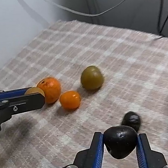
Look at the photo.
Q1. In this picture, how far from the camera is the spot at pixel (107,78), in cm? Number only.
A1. 24.0

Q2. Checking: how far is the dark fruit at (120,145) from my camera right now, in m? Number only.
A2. 0.107

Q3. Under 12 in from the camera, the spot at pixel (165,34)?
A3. No.

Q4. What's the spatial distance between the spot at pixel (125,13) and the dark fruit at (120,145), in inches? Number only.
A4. 17.6

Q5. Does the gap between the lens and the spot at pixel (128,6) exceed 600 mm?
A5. No.

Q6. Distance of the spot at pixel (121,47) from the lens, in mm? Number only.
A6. 280

